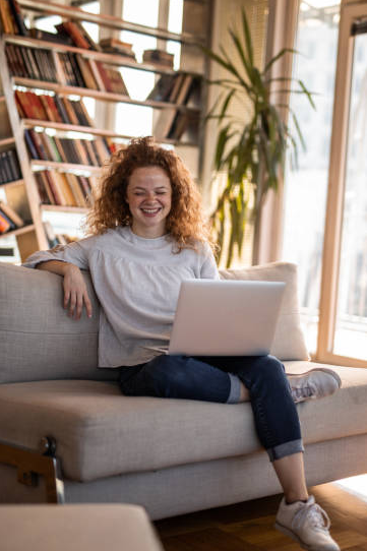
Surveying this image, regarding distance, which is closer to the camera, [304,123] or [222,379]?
[222,379]

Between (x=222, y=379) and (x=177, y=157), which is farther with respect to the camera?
(x=177, y=157)

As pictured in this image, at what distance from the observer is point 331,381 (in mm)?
2242

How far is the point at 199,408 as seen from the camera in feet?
6.73

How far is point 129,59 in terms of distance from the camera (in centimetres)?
506

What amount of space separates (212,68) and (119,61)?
728 mm

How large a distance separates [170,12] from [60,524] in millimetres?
4981

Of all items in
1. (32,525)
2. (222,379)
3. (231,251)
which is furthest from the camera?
(231,251)

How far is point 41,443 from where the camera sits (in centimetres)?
188

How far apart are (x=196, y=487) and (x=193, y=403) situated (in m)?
0.24

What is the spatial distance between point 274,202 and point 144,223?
8.62 feet

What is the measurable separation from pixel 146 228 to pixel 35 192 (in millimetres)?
2293

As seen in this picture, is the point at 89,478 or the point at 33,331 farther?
the point at 33,331

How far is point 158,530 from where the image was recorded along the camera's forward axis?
7.14 ft

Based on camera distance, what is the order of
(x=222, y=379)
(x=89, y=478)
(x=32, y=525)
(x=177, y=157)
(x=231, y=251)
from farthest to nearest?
(x=231, y=251) → (x=177, y=157) → (x=222, y=379) → (x=89, y=478) → (x=32, y=525)

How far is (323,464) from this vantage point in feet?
7.99

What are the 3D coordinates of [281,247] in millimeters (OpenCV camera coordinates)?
(637, -182, 5030)

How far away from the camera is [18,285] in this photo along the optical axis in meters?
2.28

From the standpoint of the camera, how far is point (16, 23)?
456 centimetres

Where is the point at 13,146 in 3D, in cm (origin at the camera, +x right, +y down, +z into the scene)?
(-102, -77, 463)

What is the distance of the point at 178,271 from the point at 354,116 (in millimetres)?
2591

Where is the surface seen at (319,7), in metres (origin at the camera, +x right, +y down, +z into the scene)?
(0.85, -1.66, 4.78)

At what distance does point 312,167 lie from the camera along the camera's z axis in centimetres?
504
